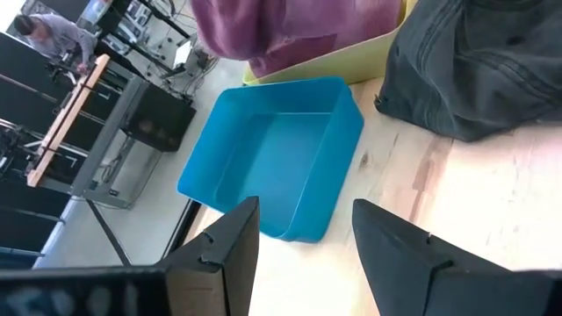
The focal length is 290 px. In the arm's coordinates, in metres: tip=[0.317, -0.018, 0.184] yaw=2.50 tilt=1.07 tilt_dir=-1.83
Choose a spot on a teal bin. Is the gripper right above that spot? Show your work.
Teal bin: at (274, 150)
Spot straight below the gripper: (420, 286)
Offset right in the image ≈ -0.154 m
Offset up in the image ≈ 0.203 m
Image right, in the arm's axes = (cos(yaw), sin(yaw)) = (cos(2.50), sin(2.50)) = (-0.801, 0.598)
Image up, in the arm's axes = (-sin(yaw), cos(yaw)) = (-0.598, -0.801)
Move = offset right × image right + offset up × image up = -0.154 × (-0.801, 0.598) + 0.203 × (-0.598, -0.801) = (0.002, -0.255) m
New position = tip + move = (0.317, -0.018) + (0.002, -0.255) = (0.319, -0.273) m
Length of the move = √(0.002² + (-0.255)²) = 0.255 m
Lined up (within 0.02 m)? 0.255 ≥ 0.02, so no
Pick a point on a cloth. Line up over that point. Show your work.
Cloth: at (472, 80)
Spot straight below the gripper: (420, 286)
Offset right in the image ≈ 0.086 m
Offset up in the image ≈ 0.125 m
Image right, in the arm's axes = (cos(yaw), sin(yaw)) = (cos(2.50), sin(2.50)) = (-0.801, 0.598)
Image up, in the arm's axes = (-sin(yaw), cos(yaw)) = (-0.598, -0.801)
Move = offset right × image right + offset up × image up = 0.086 × (-0.801, 0.598) + 0.125 × (-0.598, -0.801) = (-0.144, -0.049) m
New position = tip + move = (0.317, -0.018) + (-0.144, -0.049) = (0.173, -0.067) m
Length of the move = √((-0.144)² + (-0.049)²) = 0.152 m
Lined up before moving (within 0.02 m)? 0.152 ≥ 0.02, so no
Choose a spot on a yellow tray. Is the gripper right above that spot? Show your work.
Yellow tray: at (356, 62)
Spot straight below the gripper: (420, 286)
Offset right in the image ≈ 0.000 m
Offset up in the image ≈ 0.234 m
Image right, in the arm's axes = (cos(yaw), sin(yaw)) = (cos(2.50), sin(2.50)) = (-0.801, 0.598)
Image up, in the arm's axes = (-sin(yaw), cos(yaw)) = (-0.598, -0.801)
Move = offset right × image right + offset up × image up = 0.000 × (-0.801, 0.598) + 0.234 × (-0.598, -0.801) = (-0.140, -0.187) m
New position = tip + move = (0.317, -0.018) + (-0.140, -0.187) = (0.177, -0.205) m
Length of the move = √((-0.140)² + (-0.187)²) = 0.234 m
Lined up (within 0.02 m)? 0.234 ≥ 0.02, so no
